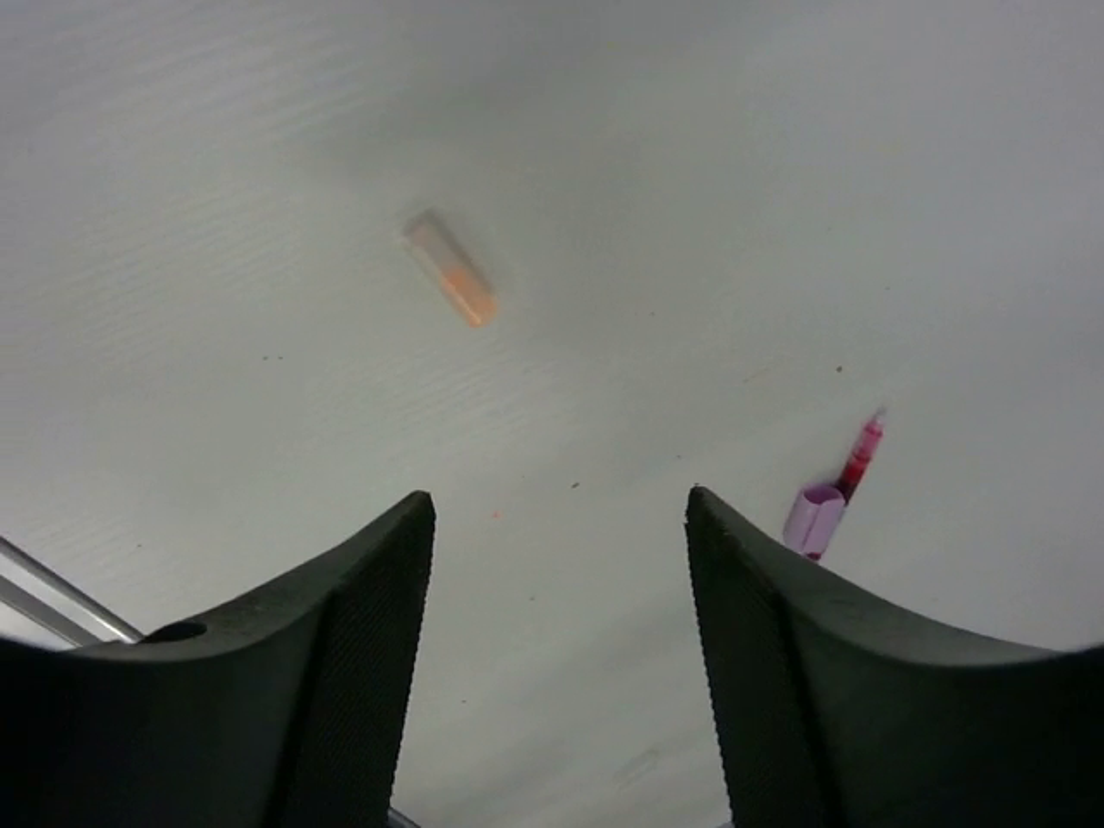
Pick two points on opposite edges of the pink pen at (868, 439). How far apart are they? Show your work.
Real size ≈ 5.2 cm
Edges: (842, 493), (884, 410)
Size in the image = √((884 − 842)² + (493 − 410)²) = 93 px
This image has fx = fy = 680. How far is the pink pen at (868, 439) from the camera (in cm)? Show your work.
Distance = focal length × real size / size in the image = 680 × 5.2 / 93 = 38.0 cm
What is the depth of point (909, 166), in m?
0.263
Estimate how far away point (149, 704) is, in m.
0.049
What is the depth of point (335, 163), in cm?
20.5
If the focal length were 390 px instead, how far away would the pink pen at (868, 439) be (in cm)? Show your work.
Distance = focal length × real size / size in the image = 390 × 5.2 / 93 = 21.8 cm
